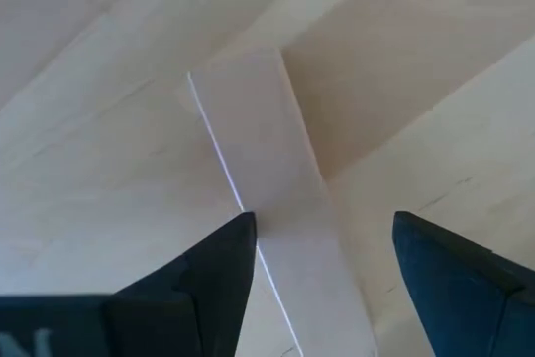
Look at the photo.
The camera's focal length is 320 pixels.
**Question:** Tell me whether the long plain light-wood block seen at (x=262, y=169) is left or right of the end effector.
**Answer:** left

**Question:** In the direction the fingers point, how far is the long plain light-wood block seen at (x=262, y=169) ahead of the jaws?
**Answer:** around 13 mm

